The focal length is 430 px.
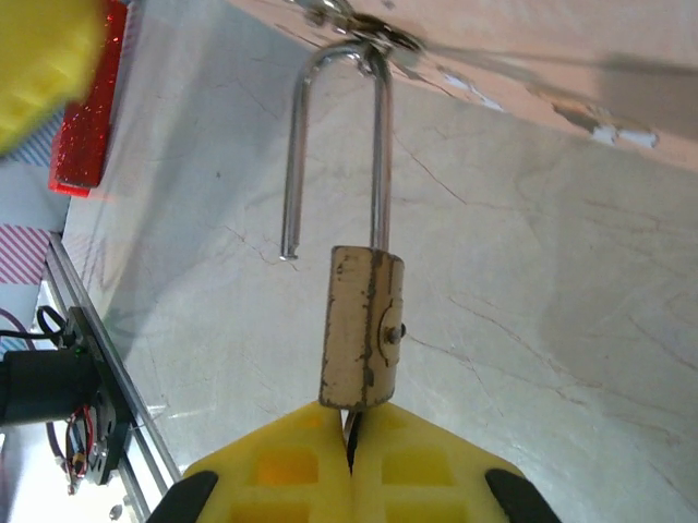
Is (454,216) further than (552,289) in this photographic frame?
Yes

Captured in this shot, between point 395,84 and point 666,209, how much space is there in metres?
0.105

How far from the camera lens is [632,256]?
0.105 m

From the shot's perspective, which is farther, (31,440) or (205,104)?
(31,440)

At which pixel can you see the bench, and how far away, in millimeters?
(566, 326), 114 millimeters

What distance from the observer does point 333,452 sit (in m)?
0.069

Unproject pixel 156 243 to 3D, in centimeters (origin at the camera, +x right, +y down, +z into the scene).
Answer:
(-14.2, -1.5, 32.4)

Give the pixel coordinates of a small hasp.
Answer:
(360, 27)

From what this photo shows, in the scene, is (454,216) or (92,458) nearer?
(454,216)

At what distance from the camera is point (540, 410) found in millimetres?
117

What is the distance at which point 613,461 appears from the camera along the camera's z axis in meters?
0.103

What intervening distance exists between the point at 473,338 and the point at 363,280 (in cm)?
7.6

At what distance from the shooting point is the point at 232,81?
0.265 m

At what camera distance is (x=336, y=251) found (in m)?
0.072

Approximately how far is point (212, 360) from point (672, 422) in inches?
8.38

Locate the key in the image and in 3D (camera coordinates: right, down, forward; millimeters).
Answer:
(349,423), at (1, 30, 79)

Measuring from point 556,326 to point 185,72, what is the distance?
314mm

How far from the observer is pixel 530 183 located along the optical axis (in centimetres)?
12.5

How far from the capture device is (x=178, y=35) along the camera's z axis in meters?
0.339

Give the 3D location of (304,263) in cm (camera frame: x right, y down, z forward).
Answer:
(-1.8, 0.0, 19.6)
